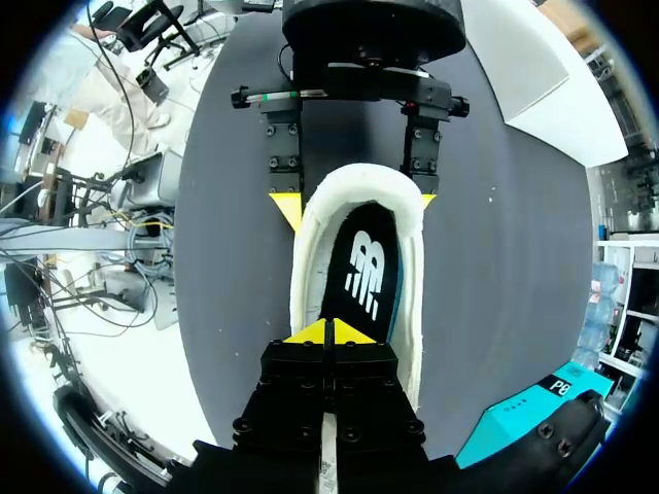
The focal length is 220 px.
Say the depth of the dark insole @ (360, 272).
15.2 centimeters

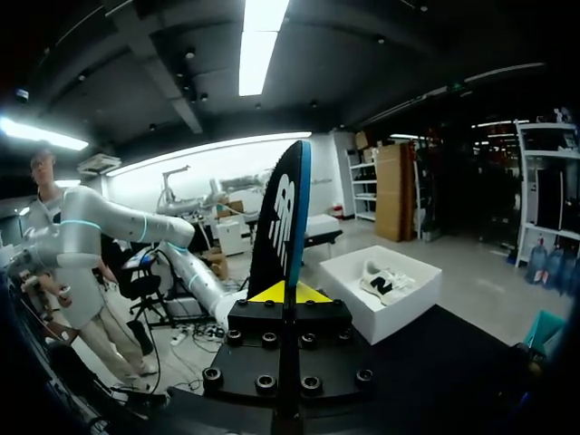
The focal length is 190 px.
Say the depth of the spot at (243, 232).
403.1 centimeters

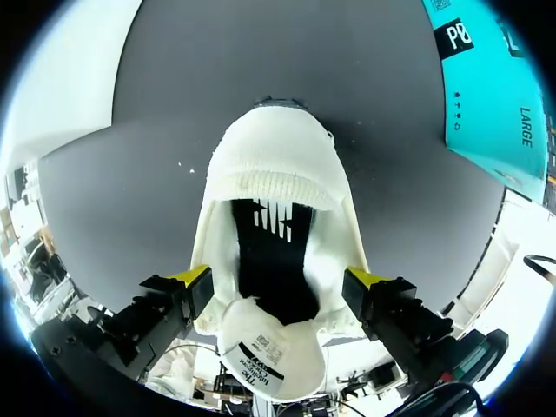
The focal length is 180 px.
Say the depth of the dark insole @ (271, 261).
14.9 centimeters

